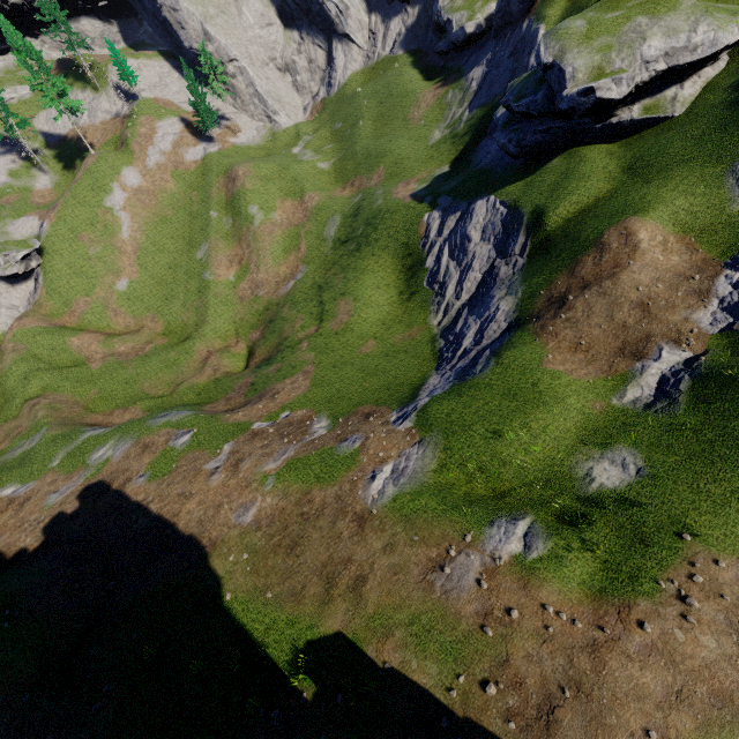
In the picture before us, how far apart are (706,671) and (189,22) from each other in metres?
87.3

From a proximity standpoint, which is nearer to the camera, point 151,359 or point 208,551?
point 208,551

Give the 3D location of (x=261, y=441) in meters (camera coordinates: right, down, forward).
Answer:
(-7.47, 5.00, 25.58)

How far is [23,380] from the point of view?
39000 mm

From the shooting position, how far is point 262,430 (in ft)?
89.0

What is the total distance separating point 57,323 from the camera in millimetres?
46250

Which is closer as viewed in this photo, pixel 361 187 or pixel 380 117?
pixel 361 187

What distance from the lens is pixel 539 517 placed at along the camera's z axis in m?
15.7

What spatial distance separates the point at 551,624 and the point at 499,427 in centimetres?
871

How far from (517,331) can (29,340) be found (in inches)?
2064

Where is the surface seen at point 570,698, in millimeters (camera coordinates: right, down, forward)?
(5969, 9731, 10945)

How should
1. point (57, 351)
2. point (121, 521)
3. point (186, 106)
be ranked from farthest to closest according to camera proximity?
point (186, 106) → point (57, 351) → point (121, 521)

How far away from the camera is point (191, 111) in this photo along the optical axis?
203 feet

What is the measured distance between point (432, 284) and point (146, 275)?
4041 centimetres

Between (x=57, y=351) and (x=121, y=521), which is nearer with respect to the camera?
(x=121, y=521)

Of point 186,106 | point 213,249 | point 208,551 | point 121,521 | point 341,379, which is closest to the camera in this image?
point 208,551

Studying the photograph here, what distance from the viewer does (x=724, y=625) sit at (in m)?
11.1

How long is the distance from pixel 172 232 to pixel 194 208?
195 inches

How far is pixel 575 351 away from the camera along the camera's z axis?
2081 centimetres

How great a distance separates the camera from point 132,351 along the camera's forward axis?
44.6 metres

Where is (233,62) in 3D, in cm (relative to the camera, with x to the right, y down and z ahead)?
(-2199, -4968, 5988)

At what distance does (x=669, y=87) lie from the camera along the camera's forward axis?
25.0 metres

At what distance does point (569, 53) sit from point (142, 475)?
134 feet
